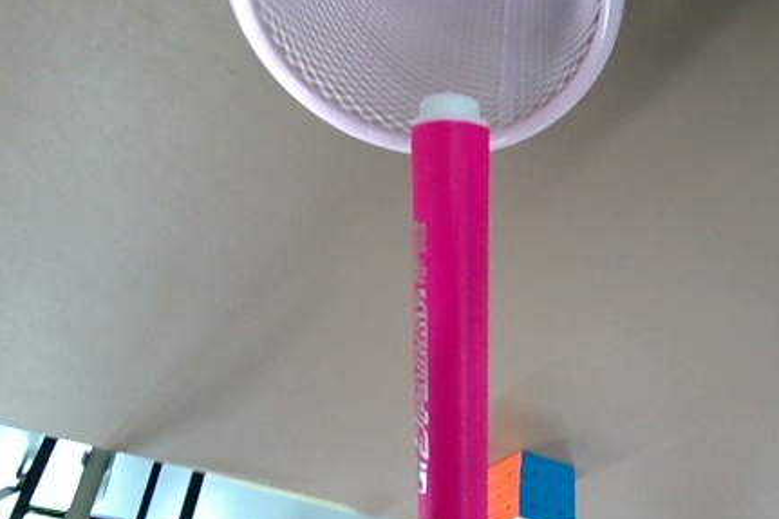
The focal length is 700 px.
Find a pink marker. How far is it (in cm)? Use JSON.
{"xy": [450, 136], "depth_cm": 12.2}
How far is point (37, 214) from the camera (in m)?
0.350
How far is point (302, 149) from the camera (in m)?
0.311
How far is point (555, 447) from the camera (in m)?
0.576
